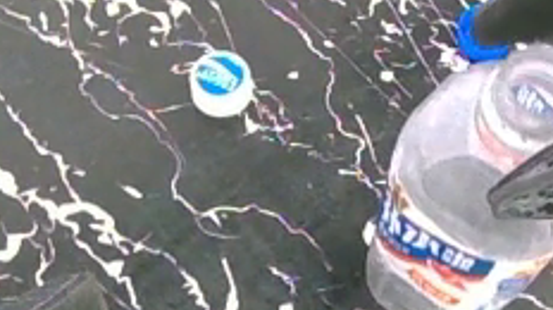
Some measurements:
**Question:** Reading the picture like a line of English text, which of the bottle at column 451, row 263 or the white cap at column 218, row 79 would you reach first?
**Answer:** the white cap

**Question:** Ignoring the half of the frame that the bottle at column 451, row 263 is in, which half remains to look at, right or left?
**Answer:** left

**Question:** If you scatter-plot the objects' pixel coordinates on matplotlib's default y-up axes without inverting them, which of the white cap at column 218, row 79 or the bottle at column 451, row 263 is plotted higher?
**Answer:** the bottle

